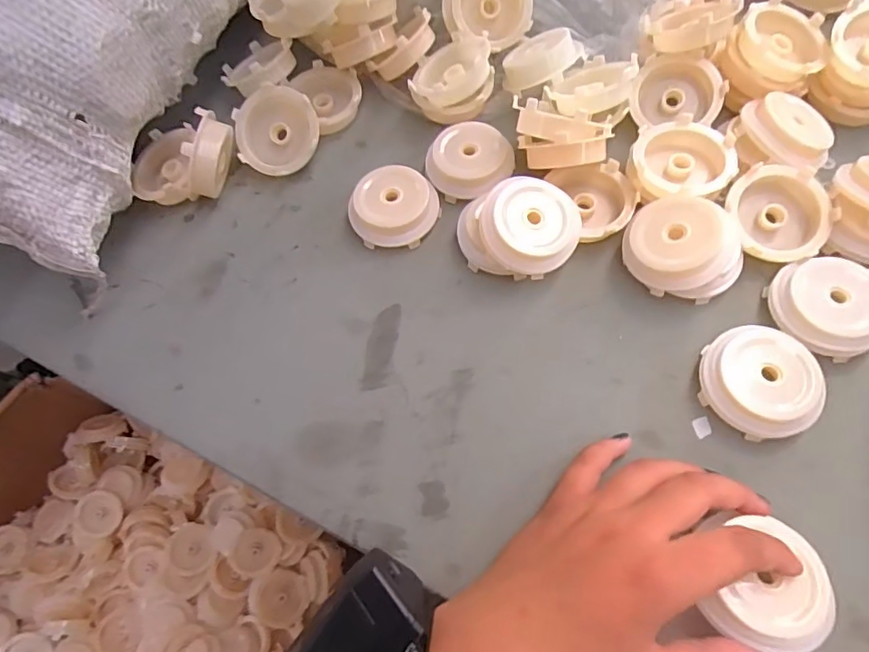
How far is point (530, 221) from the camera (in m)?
0.306
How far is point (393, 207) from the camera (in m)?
0.333
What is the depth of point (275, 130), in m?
0.358
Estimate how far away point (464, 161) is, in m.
0.344
